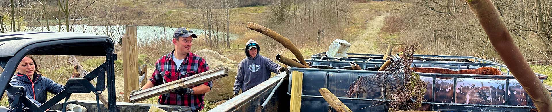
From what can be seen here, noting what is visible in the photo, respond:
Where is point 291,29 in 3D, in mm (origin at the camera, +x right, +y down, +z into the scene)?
(1044, -1722, 27828)

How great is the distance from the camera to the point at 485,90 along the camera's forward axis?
13.6ft

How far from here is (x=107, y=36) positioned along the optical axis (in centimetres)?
279

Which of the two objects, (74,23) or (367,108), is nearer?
(367,108)

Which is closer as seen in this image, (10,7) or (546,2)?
(10,7)

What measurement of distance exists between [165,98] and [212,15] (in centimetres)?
2478

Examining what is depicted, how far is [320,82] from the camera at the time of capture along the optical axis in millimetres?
4453

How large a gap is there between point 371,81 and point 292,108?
36.6 inches

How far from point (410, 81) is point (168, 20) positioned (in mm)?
26094

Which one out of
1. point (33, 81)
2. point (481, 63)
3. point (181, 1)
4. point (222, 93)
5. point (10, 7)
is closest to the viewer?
point (33, 81)

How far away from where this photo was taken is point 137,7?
2512 centimetres

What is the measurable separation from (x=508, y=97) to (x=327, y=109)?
176 centimetres

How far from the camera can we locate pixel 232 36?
32.2m

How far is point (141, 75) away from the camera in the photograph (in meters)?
7.95

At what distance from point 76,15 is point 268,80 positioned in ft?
39.4

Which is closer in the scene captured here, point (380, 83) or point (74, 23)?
point (380, 83)

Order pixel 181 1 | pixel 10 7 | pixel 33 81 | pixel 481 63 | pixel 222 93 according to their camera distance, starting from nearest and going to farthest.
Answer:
pixel 33 81 → pixel 481 63 → pixel 222 93 → pixel 10 7 → pixel 181 1

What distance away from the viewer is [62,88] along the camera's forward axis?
3.80 m

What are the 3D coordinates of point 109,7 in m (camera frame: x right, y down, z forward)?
(-6.48, -1.90, 16.55)

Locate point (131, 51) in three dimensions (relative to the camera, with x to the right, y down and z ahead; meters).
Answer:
(-2.03, -0.06, 5.97)

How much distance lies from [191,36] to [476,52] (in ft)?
50.0

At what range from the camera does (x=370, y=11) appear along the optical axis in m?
48.4

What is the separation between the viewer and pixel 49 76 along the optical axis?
33.2 feet
